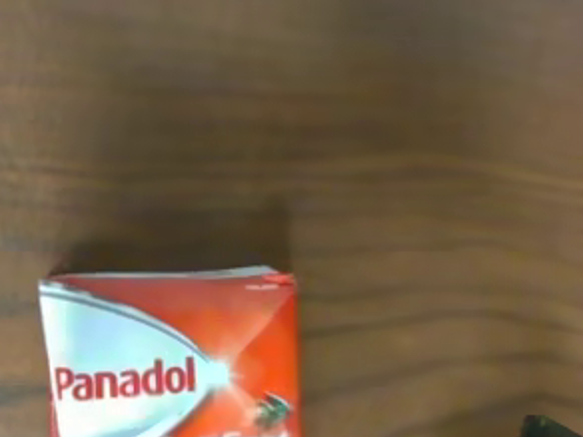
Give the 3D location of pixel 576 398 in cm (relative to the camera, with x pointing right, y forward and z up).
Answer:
(9.9, 24.6, -6.4)

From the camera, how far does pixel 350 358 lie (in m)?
0.219

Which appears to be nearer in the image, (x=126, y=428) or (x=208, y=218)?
(x=126, y=428)

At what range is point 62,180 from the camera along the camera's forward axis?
0.635 ft

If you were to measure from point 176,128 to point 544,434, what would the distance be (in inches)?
5.77

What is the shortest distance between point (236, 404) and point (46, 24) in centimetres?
13.0

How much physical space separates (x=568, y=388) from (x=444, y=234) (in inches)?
2.79

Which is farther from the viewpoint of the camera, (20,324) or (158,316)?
(20,324)

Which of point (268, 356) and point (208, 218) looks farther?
point (208, 218)

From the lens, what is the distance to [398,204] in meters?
0.232

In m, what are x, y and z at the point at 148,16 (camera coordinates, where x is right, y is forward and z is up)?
(-0.047, 0.209, 0.066)

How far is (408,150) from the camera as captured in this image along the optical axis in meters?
0.236

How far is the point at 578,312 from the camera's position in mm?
251

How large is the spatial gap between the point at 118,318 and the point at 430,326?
11.5 centimetres

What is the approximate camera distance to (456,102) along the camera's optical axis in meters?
0.244

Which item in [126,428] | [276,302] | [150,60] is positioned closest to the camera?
[126,428]

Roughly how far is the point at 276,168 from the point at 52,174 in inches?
2.87

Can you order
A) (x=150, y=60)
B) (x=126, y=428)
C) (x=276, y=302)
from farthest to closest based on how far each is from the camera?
1. (x=150, y=60)
2. (x=276, y=302)
3. (x=126, y=428)

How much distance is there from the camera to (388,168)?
0.762 ft

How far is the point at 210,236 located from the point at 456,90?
0.105 meters

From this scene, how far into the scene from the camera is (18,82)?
0.630 feet

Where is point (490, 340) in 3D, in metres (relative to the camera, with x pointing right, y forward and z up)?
(0.067, 0.237, -0.042)

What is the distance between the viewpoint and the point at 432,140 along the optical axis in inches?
9.42
